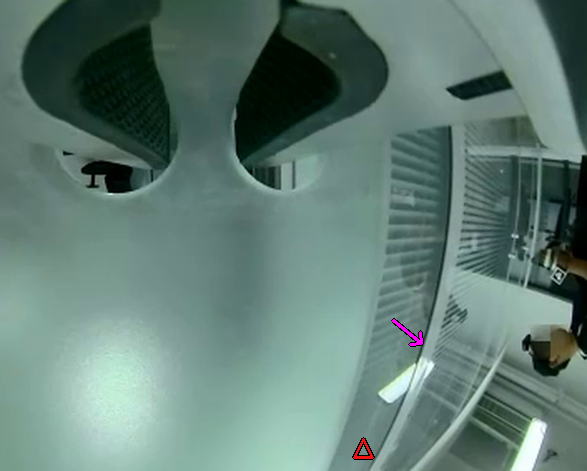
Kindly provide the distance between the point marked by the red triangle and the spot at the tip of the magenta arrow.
~28.8cm
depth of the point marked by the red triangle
~49.7cm
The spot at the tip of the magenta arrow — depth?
~53.8cm
